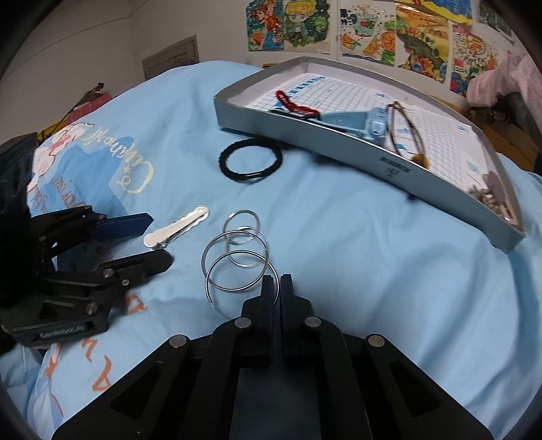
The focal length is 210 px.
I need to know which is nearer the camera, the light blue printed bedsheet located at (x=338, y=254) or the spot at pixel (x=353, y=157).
The light blue printed bedsheet located at (x=338, y=254) is closest.
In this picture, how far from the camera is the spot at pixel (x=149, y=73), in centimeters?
Close to 137.9 cm.
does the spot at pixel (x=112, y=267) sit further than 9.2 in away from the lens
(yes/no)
no
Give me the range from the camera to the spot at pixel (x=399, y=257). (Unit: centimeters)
About 11.7 cm from the camera.
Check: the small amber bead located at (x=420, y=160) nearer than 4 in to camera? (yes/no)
no
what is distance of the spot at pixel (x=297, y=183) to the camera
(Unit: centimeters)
I'd estimate 16.3 cm.
